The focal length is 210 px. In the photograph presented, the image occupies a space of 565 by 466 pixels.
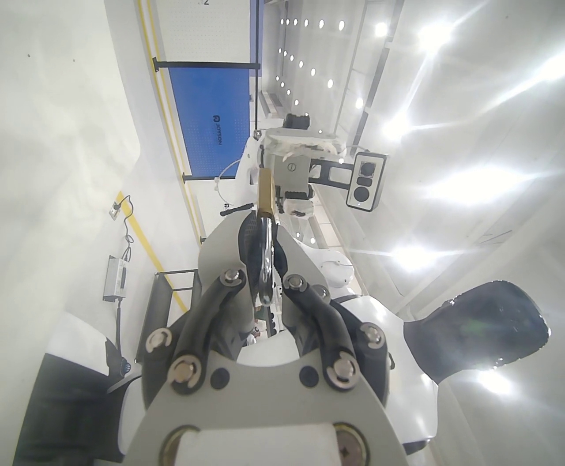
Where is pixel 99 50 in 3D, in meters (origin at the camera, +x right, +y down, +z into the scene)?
(-0.319, -0.334, 0.348)

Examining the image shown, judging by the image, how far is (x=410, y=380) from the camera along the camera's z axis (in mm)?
373

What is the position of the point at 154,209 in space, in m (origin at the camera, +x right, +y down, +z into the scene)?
(-1.265, -0.250, 2.203)

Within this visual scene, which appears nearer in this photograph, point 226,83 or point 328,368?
point 328,368

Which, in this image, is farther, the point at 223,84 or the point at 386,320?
the point at 223,84

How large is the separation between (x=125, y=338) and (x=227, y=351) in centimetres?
188.0

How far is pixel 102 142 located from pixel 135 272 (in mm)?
1606

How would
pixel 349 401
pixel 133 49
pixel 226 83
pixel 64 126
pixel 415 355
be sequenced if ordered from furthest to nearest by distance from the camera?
pixel 226 83 → pixel 133 49 → pixel 415 355 → pixel 64 126 → pixel 349 401

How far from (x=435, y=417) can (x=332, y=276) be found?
0.342m

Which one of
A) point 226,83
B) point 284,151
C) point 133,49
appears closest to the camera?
point 284,151

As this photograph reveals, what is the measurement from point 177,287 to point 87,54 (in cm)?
255.4

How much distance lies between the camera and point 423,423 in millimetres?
348

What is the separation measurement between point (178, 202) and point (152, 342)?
132.99 inches

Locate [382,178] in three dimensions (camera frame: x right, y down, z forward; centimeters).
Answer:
(12.5, -6.3, 24.3)

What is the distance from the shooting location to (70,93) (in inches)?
11.13

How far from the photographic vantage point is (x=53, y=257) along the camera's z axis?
0.260 metres

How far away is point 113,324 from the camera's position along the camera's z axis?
1.325 metres

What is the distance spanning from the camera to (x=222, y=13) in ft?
6.530

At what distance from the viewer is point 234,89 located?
2.525 metres

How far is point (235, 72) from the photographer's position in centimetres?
238.7

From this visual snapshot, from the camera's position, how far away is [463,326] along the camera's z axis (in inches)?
16.36

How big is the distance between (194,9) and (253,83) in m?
0.897

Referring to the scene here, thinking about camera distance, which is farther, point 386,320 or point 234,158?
point 234,158
